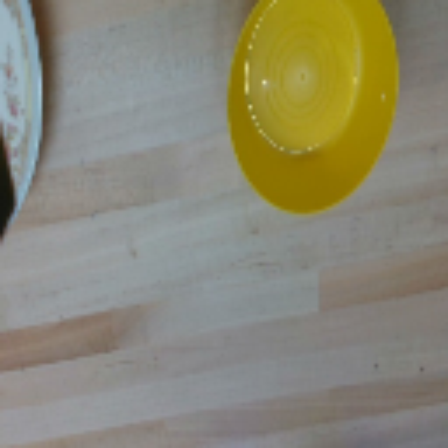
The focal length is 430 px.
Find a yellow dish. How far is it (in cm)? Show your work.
Pixel: (313, 89)
Edge pixels: (229, 106), (393, 106)
Span in pixels = 393 - 229 = 164 px
True span ≈ 12.2 cm
Depth = focal length · true span / span in pixels = 430 · 12.2 / 164 = 32.0 cm
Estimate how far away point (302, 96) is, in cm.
34.6
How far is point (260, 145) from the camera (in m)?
0.347
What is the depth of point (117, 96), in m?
0.345
